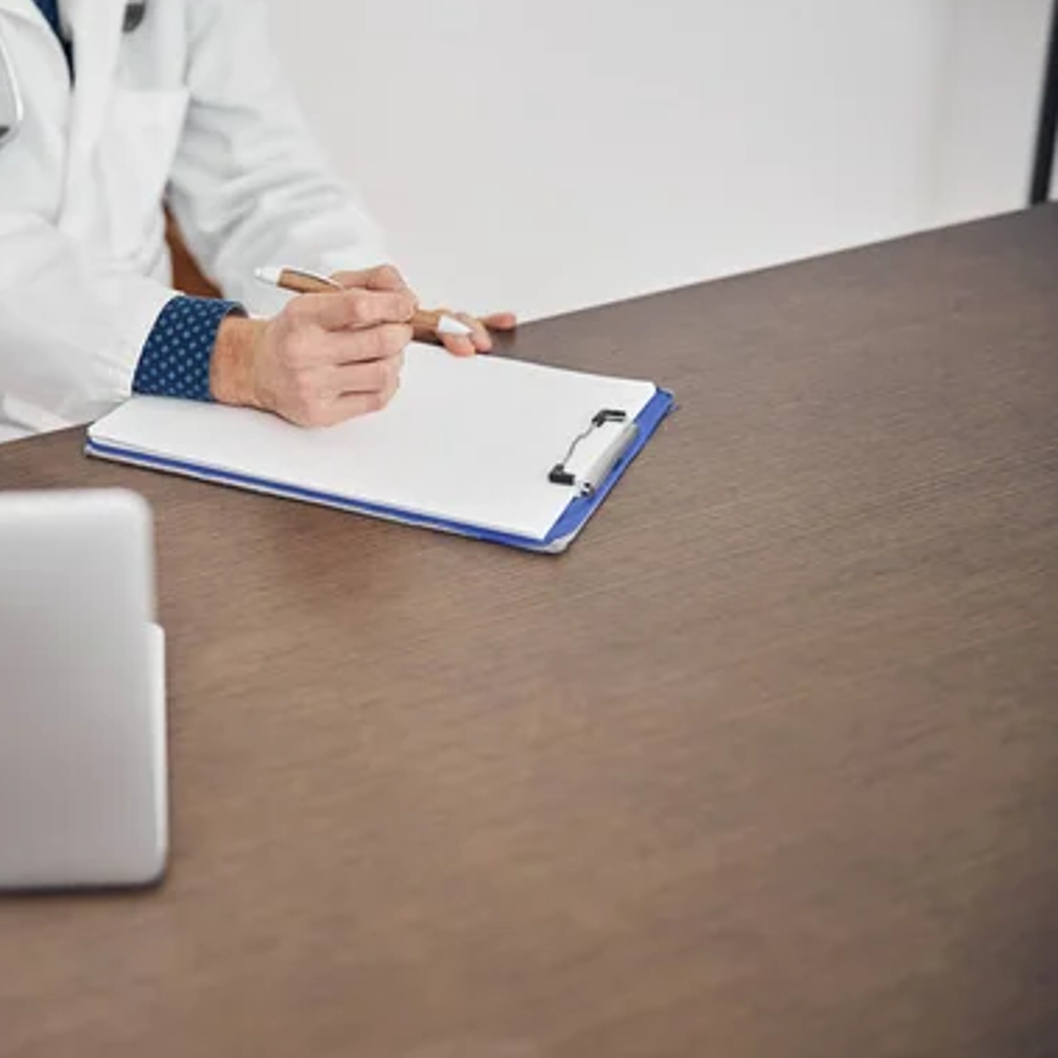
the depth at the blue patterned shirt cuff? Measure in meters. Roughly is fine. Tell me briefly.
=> I'd estimate 1.6 meters.
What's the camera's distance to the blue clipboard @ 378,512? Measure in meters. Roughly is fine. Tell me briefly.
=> Estimated at 1.5 meters.
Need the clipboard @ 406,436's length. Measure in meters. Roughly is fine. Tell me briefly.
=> Roughly 0.3 meters at its longest.
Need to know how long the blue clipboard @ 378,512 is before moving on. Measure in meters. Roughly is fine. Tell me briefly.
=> Best guess, 0.3 meters.
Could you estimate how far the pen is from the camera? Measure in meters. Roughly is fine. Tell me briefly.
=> Roughly 1.7 meters.
